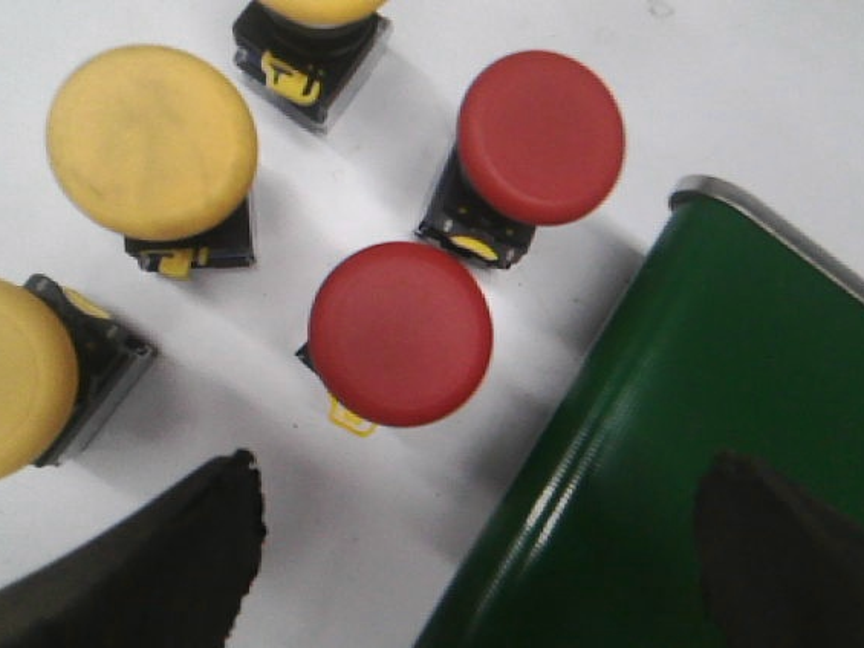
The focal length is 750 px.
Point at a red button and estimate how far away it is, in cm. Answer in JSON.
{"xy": [401, 321], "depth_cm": 15.2}
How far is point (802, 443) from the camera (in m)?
0.177
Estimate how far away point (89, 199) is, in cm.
14.1
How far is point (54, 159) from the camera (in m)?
0.141
